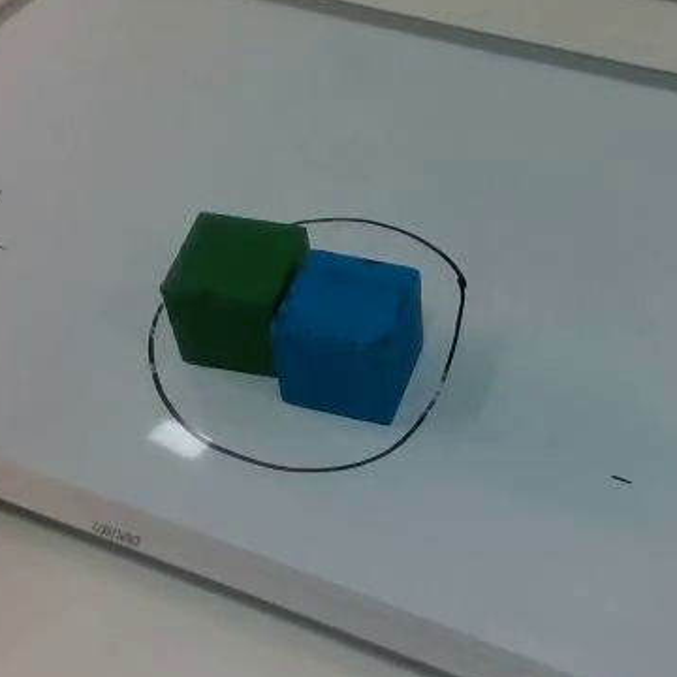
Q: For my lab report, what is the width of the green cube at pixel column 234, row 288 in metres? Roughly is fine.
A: Maybe 0.05 meters.
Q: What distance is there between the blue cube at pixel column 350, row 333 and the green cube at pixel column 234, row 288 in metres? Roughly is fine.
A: I'd say 0.06 meters.
